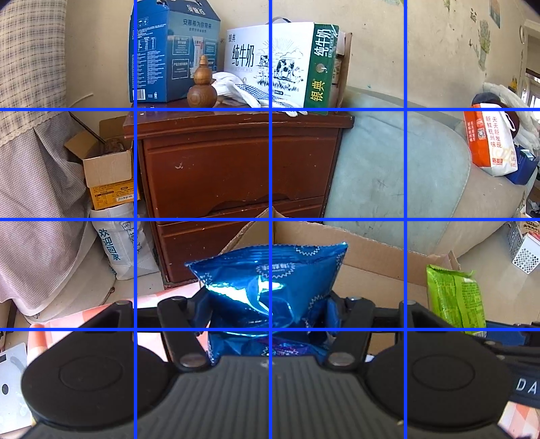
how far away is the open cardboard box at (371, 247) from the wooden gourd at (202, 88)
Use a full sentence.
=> The distance of the wooden gourd at (202, 88) from the open cardboard box at (371, 247) is about 15.3 inches.
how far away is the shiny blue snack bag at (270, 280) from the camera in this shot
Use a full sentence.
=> From the look of it, the shiny blue snack bag at (270, 280) is 4.4 inches from the camera.
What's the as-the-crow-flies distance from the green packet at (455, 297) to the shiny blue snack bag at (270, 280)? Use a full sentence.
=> The estimated distance from the shiny blue snack bag at (270, 280) to the green packet at (455, 297) is 5.8 inches.
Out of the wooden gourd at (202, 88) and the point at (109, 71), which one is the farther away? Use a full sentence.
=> Of the wooden gourd at (202, 88) and the point at (109, 71), the camera is farther from the point at (109, 71).
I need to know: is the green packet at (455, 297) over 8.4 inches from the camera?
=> Nope
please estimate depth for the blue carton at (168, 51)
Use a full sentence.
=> The z-distance from the camera to the blue carton at (168, 51) is 16.5 inches.
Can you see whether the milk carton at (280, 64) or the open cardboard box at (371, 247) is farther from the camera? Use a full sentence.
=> Between the milk carton at (280, 64) and the open cardboard box at (371, 247), the more distant from the lens is the milk carton.
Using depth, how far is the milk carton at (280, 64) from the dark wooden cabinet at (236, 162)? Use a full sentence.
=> The milk carton at (280, 64) and the dark wooden cabinet at (236, 162) sit about 9.8 inches from each other.
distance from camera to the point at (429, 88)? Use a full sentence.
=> The distance from the camera to the point at (429, 88) comes out to 40.5 inches.
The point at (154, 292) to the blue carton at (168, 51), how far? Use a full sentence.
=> Going straight from the point at (154, 292) to the blue carton at (168, 51) covers 25.3 inches.
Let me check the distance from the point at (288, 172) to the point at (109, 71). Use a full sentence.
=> Taking depth into account, the point at (288, 172) and the point at (109, 71) are 25.1 inches apart.
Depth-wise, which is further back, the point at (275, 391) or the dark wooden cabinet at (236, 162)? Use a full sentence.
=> Comparing the dark wooden cabinet at (236, 162) and the point at (275, 391), the more distant object is the dark wooden cabinet at (236, 162).
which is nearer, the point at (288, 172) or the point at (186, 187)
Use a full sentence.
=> Comparing how far the point at (288, 172) and the point at (186, 187) are from the camera, the nearer is the point at (186, 187).
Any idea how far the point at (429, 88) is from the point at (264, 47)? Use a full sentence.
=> The distance separating the point at (429, 88) and the point at (264, 47) is roughly 44.3 inches.
